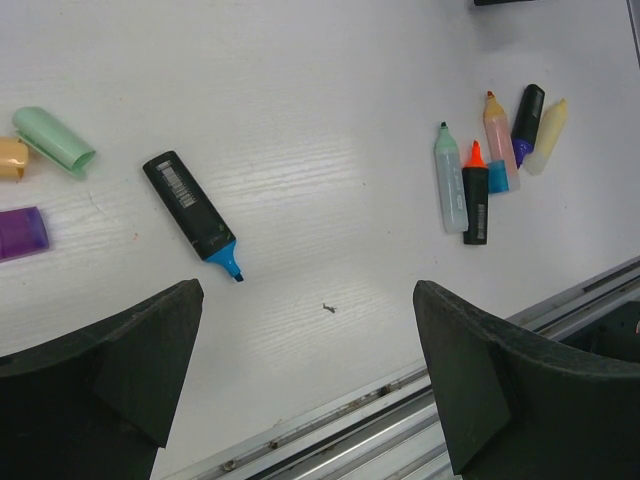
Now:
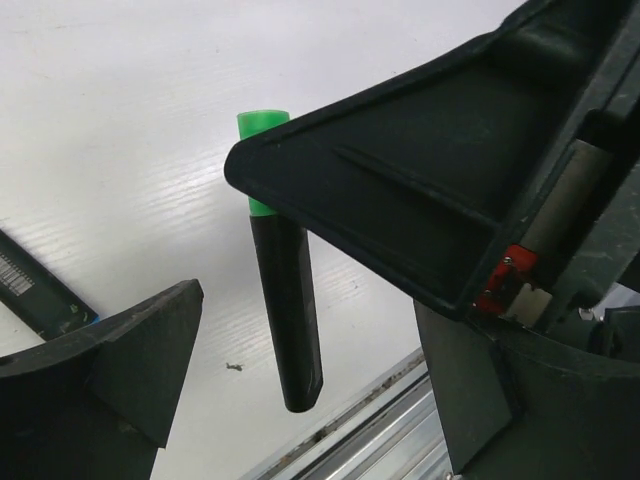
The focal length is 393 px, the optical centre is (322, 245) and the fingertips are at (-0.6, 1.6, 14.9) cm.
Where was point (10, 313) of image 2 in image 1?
[174, 222]
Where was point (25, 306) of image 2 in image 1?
[188, 218]
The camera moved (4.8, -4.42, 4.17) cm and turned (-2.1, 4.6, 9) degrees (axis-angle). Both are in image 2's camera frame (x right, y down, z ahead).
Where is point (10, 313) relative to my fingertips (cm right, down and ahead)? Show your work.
In image 1: (174, 222)
Lens distortion: small
With the camera's turn undone = (174, 222) rotated by (2.1, -4.6, -9) degrees = (134, 233)
Parallax in x = 134 - 10 = 124 px
Pixels from centre = 134 - 322 = -188 px
Depth = (focal length * move right - pixels from centre * move ahead) / parallax = (393 * 4.8 - (-188) * 4.17) / 124 = (1886.4 - (-783.96)) / 124 = 2670.36 / 124 = 21.5 cm
Right of the camera ~ -17.4 cm
Down from the camera ~ 3.8 cm
From the fingertips = (right, down, depth) - fingertips = (-17.4, 3.8, 21.5) - (-0.6, 1.6, 14.9) = (-16.8, 2.2, 6.6) cm
Between the fingers? no
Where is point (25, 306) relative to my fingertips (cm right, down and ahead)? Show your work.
In image 1: (188, 218)
Lens distortion: small
With the camera's turn undone = (188, 218) rotated by (2.1, -4.6, -9) degrees = (148, 227)
Parallax in x = 148 - 25 = 123 px
Pixels from centre = 148 - 322 = -174 px
Depth = (focal length * move right - pixels from centre * move ahead) / parallax = (393 * 4.8 - (-174) * 4.17) / 123 = (1886.4 - (-725.58)) / 123 = 2611.98 / 123 = 21.2 cm
Right of the camera ~ -16.3 cm
Down from the camera ~ 3.3 cm
From the fingertips = (right, down, depth) - fingertips = (-16.3, 3.3, 21.2) - (-0.6, 1.6, 14.9) = (-15.7, 1.7, 6.3) cm
Between the fingers? no
